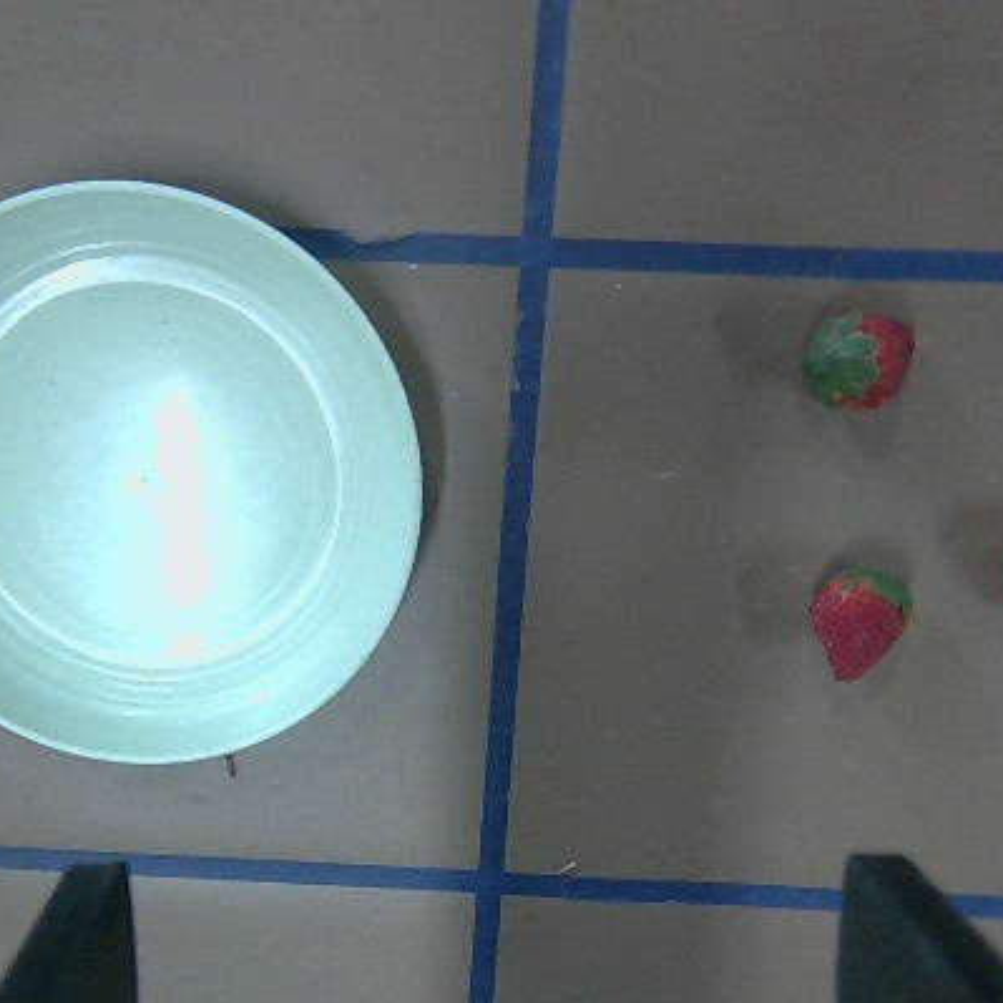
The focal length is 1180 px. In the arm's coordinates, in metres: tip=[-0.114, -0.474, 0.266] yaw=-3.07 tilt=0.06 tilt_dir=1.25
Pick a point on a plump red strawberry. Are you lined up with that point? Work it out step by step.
Plump red strawberry: pixel (858, 358)
Going straight down, the gripper lands at: (465, 512)
Error right in the picture ~ 0.123 m
Error up in the picture ~ 0.053 m
Picture right, in the arm's axes = (cos(yaw), sin(yaw)) = (cos(-3.07), sin(-3.07)) = (-0.997, -0.072)
Picture up, in the arm's axes = (-sin(yaw), cos(yaw)) = (0.072, -0.997)
Move = error right * picture right + error up * picture up = 0.123 * (-0.997, -0.072) + 0.053 * (0.072, -0.997) = (-0.119, -0.062) m
Goal = tip + move = (-0.114, -0.474) + (-0.119, -0.062) = (-0.233, -0.536) m
Length of the move = sqrt((-0.119)**2 + (-0.062)**2) = 0.134 m
Lined up (within 0.02 m)? 0.134 >= 0.02, so no
